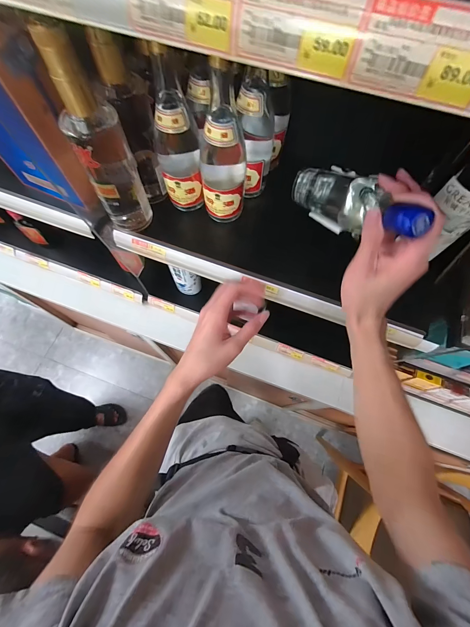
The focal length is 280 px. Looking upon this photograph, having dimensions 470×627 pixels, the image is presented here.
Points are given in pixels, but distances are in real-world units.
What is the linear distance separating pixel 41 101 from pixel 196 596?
556mm

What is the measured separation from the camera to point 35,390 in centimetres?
87.9

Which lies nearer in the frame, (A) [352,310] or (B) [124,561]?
(B) [124,561]

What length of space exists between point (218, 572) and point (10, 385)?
2.995ft

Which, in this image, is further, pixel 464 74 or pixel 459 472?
pixel 459 472

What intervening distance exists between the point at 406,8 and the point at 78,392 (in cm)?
165.9

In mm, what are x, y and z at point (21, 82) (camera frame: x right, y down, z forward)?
(-252, -273, 326)

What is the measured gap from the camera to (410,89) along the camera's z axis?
0.161 m

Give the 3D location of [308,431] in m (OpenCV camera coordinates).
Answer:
(0.366, 0.589, 1.383)

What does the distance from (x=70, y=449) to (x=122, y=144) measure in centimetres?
140.9

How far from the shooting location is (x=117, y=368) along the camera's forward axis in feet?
4.829

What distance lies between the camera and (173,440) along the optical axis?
582 mm

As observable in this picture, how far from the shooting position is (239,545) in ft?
0.861

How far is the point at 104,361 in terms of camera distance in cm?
146.9

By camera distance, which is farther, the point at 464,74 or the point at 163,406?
the point at 163,406

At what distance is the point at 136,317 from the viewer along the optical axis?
103.7cm

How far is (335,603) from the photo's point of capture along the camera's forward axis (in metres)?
0.209

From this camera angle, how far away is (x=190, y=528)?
278 mm

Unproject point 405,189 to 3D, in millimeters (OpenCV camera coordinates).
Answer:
(164, -119, 266)

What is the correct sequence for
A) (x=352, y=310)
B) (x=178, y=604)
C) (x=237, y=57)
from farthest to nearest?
(x=352, y=310) → (x=178, y=604) → (x=237, y=57)

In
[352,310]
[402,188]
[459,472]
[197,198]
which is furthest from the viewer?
[459,472]

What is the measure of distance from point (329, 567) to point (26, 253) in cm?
95.1

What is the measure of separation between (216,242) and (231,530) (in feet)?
1.497
